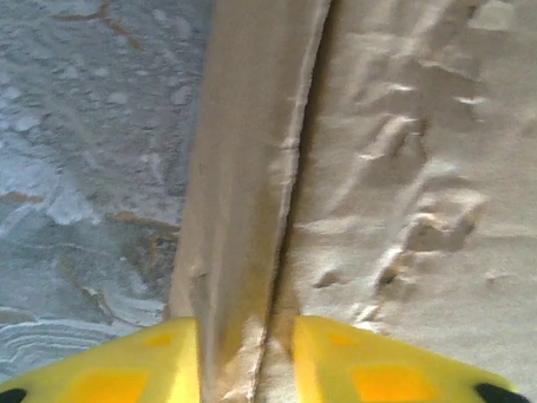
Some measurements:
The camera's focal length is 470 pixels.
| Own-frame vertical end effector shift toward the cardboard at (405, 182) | up |
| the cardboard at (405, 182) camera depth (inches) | 4 |
